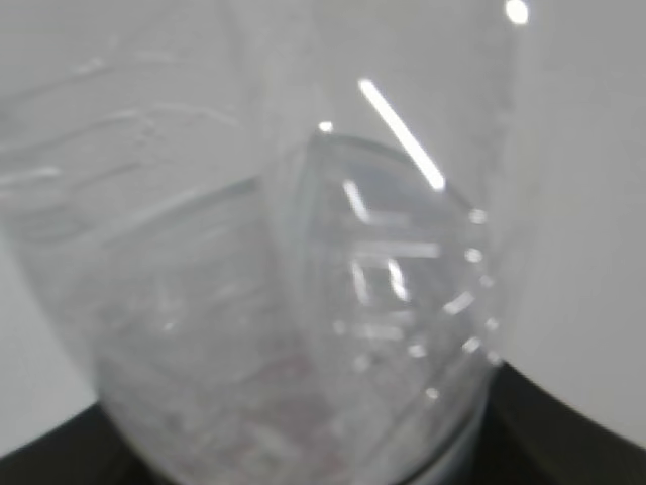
measured depth of the spot at (594, 250): 25 centimetres
